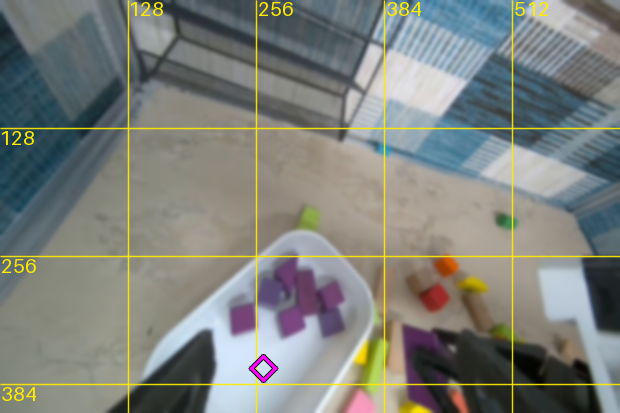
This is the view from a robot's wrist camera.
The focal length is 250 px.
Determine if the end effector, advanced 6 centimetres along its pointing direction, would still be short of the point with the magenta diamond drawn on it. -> yep
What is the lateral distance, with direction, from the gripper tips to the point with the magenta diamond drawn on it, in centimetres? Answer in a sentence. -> Roughly 9.0 centimetres to the left for the point with the magenta diamond drawn on it.
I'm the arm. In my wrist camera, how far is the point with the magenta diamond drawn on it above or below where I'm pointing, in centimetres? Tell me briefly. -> Around 22.4 centimetres down, I think.
